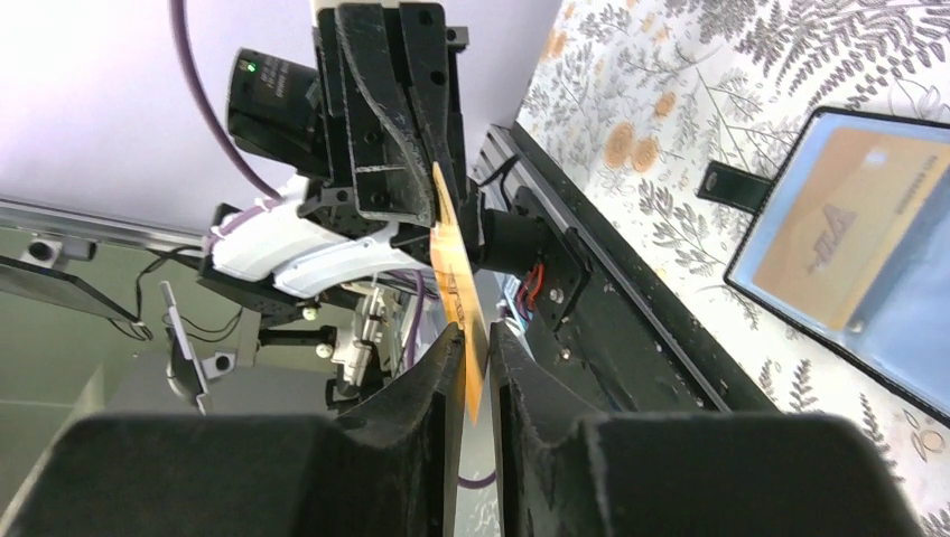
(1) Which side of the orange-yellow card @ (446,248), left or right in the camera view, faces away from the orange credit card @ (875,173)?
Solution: left
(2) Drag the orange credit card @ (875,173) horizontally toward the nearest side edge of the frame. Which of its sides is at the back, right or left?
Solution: left
